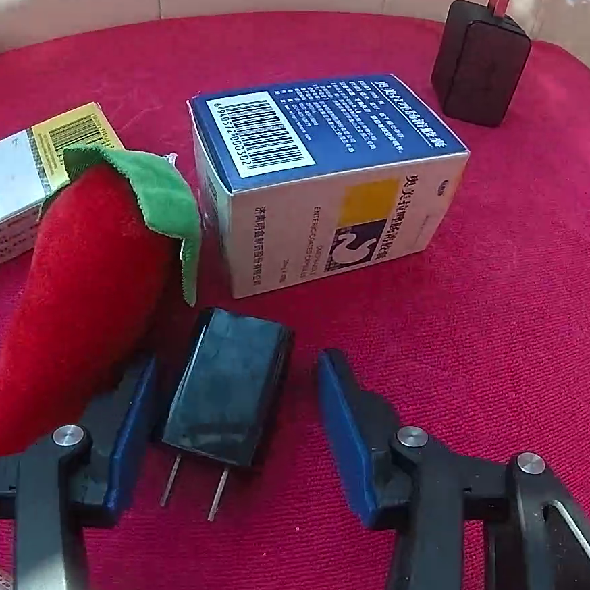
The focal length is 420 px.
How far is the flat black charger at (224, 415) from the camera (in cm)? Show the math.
Actual size ≈ 2.5 cm
Endpoints: (172, 399), (264, 428)
Size in pixels = √((264 - 172)² + (428 - 399)²) = 96 px
Distance = focal length × actual size / size in pixels = 420 × 2.5 / 96 = 10.9 cm
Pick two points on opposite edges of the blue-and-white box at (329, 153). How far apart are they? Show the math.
Actual size ≈ 6.8 cm
Endpoints: (312, 81), (358, 269)
Size in pixels = √((358 - 312)² + (269 - 81)²) = 194 px
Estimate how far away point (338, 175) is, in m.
0.11
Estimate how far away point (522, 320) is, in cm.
13.4
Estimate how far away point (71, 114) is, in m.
0.17
